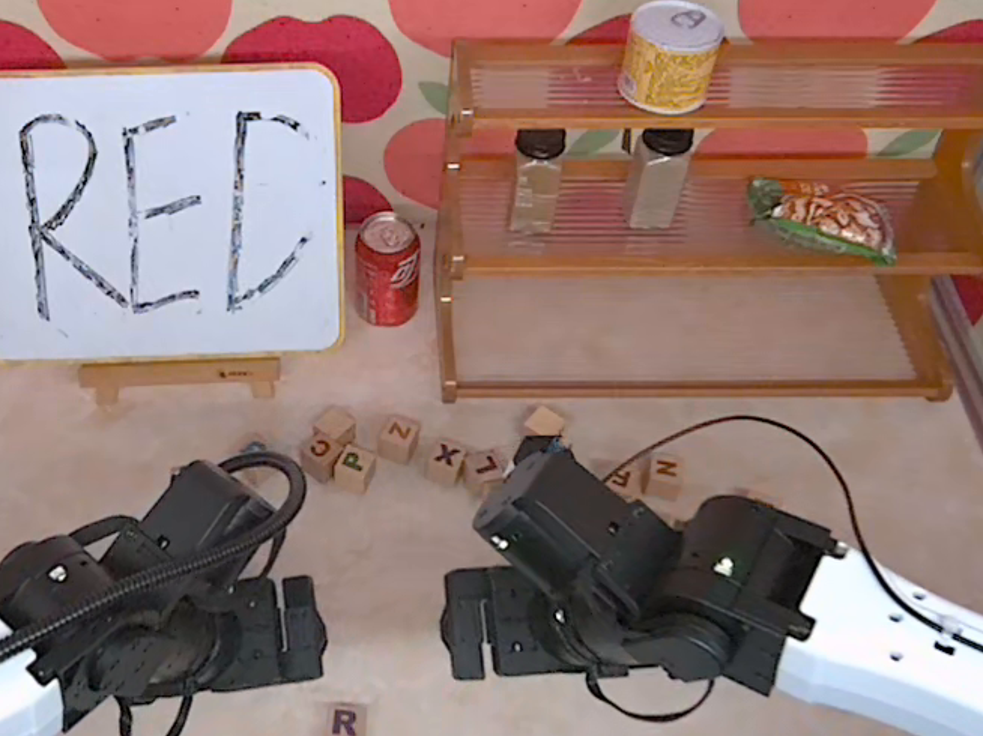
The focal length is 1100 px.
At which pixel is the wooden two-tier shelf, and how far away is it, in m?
(795, 235), 0.965 m
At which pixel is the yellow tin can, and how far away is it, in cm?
(665, 72), 88.3 cm
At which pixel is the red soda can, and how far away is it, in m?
(388, 251), 1.070 m
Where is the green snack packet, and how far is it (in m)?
(848, 221), 0.952 m
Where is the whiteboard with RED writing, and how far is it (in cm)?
(120, 214), 99.2 cm
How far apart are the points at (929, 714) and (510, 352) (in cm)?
65.7
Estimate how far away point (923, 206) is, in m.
1.082
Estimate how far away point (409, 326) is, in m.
1.140
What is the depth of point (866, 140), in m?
1.180
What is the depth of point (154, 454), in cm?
104.7
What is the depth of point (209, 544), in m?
0.598
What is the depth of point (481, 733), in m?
0.880
